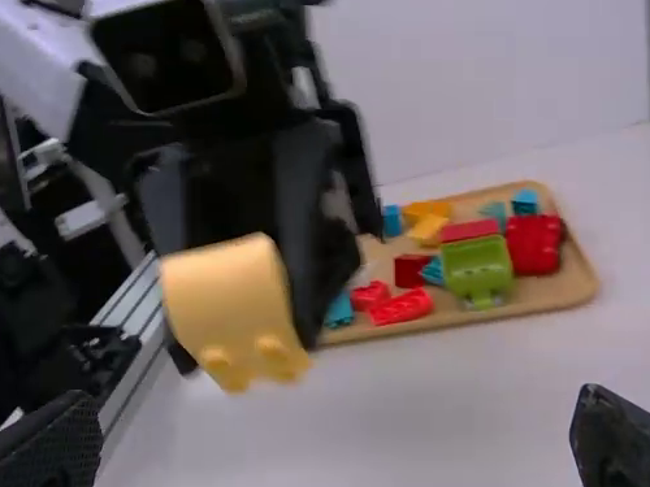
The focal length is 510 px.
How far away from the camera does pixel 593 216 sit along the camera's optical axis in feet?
1.905

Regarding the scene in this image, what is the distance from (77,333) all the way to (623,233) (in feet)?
1.991

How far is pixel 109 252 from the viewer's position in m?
1.320

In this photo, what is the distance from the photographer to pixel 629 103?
2.455 feet

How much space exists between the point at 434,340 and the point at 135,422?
1.021ft

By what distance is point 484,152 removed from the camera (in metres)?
0.802

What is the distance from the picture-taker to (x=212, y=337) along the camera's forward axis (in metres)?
0.140

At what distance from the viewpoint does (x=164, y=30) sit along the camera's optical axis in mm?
163

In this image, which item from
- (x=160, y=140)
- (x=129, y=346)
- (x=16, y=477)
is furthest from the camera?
(x=129, y=346)

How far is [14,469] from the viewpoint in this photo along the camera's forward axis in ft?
0.239

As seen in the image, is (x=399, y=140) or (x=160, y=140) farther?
(x=399, y=140)

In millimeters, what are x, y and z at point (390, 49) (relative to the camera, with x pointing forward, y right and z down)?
(743, 97, -286)

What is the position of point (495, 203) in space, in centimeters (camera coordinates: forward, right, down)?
(62.0, 20.9, -5.0)

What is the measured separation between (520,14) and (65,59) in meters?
0.638

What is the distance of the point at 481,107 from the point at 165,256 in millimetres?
705

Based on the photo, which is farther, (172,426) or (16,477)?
(172,426)

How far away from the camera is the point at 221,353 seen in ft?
0.462

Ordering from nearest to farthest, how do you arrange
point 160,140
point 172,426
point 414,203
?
point 160,140, point 172,426, point 414,203

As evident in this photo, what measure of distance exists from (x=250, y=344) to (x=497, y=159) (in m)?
0.744

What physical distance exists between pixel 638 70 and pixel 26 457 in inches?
34.26

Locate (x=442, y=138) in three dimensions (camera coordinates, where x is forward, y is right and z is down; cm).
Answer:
(79.9, 18.6, -16.7)

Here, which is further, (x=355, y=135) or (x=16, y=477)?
(x=355, y=135)

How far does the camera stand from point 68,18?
1.006 feet
